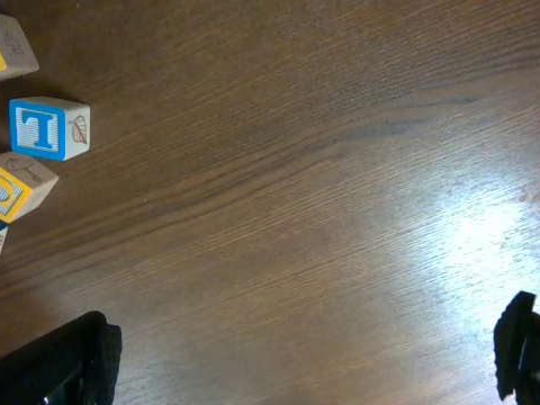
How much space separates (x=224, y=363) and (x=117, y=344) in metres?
0.233

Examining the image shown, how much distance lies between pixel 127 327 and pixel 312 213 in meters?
0.174

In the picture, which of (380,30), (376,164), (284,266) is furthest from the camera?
(284,266)

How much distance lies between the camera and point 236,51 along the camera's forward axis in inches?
9.09

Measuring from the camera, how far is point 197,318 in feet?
0.967

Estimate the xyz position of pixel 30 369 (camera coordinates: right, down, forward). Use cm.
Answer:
(-4.2, 3.0, 6.7)

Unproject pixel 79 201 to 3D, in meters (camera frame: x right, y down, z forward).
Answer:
(-0.134, 0.000, 0.263)

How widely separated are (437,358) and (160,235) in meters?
0.254

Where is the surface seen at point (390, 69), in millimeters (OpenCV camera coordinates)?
(79, -87, 233)

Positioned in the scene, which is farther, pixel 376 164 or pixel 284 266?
pixel 284 266

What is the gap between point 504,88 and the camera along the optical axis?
237 millimetres

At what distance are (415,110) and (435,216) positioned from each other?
0.081 metres

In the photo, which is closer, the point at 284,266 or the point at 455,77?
the point at 455,77

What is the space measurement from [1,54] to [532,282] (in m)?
0.396

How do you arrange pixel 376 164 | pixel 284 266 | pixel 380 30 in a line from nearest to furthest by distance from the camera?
pixel 380 30, pixel 376 164, pixel 284 266

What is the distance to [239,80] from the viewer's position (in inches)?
9.31

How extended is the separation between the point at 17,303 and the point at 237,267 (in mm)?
172

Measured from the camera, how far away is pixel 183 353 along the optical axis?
30.6 centimetres

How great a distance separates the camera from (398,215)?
266 mm

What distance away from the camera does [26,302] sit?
28.9 centimetres

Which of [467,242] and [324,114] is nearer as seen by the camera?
[324,114]

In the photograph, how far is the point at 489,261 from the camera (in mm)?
278

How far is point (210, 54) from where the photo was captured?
232 mm
